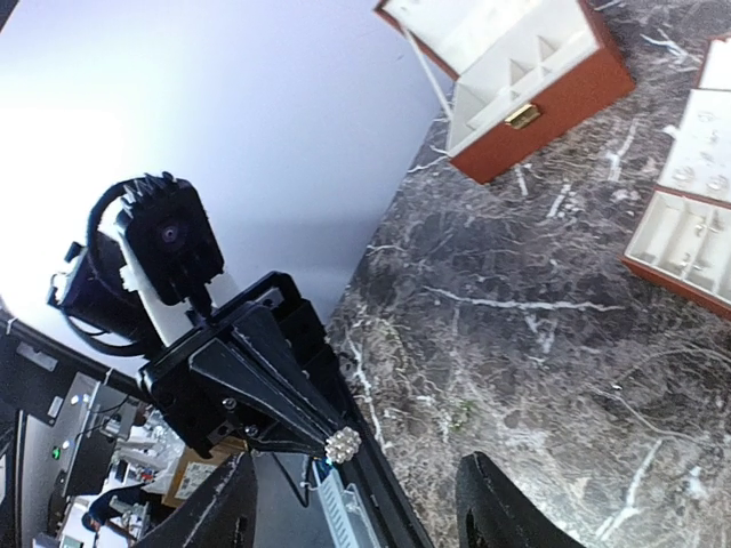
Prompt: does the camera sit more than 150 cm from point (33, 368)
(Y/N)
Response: N

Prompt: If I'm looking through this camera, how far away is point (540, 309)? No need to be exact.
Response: 30 cm

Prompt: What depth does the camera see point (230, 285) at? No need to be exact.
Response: 20 cm

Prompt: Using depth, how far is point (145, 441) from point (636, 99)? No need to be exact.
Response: 123 cm

